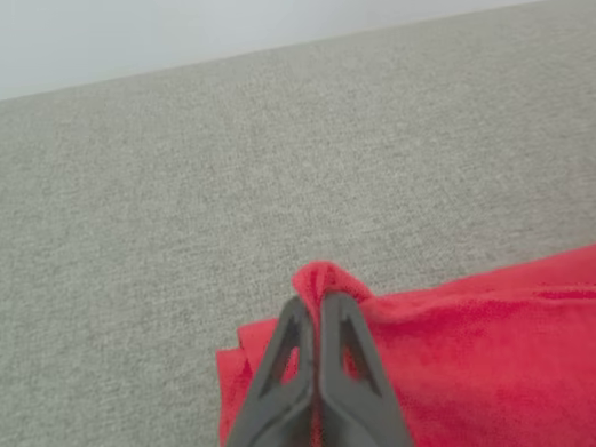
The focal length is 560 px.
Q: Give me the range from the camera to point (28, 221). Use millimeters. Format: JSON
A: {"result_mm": 212}
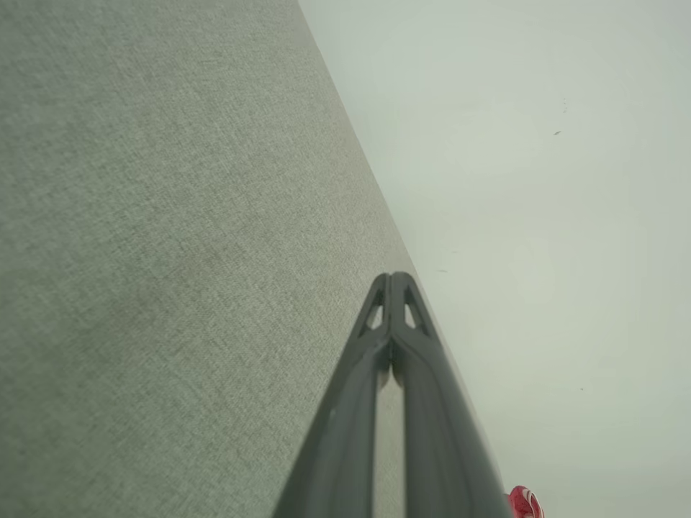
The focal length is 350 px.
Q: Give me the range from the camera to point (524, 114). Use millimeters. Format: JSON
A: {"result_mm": 424}
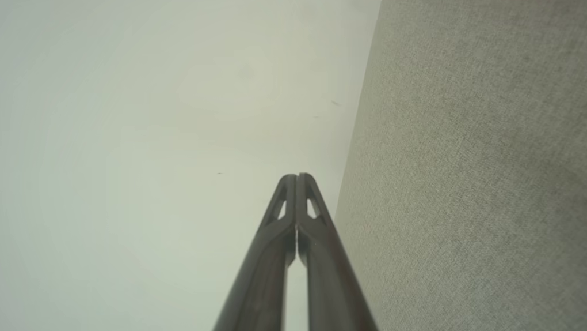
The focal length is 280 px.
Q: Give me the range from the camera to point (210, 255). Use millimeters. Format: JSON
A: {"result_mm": 633}
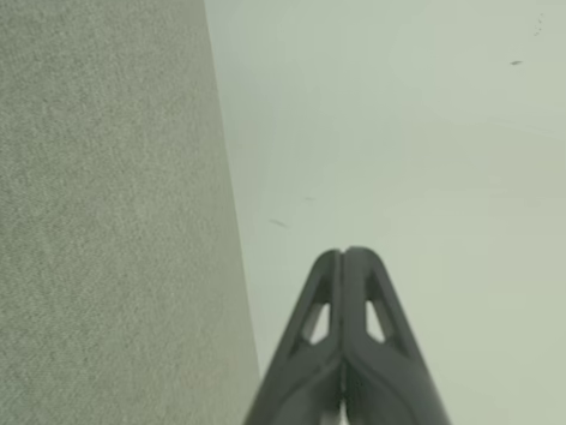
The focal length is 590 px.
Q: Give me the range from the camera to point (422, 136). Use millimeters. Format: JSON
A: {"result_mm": 549}
